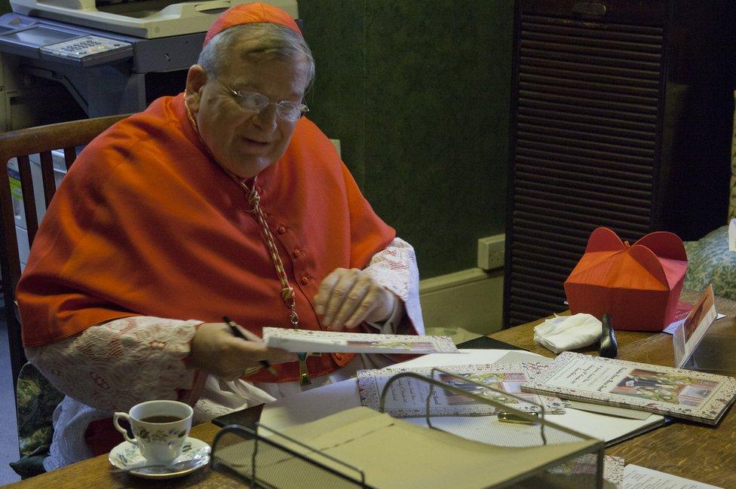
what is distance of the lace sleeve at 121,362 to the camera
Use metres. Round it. ~2.29 metres
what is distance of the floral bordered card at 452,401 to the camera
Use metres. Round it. ~1.99 metres
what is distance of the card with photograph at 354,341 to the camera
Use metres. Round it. ~2.10 metres
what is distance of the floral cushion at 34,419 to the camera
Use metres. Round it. ~2.55 metres
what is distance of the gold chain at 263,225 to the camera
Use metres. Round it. ~2.54 metres
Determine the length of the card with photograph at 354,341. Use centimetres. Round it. ~26 centimetres
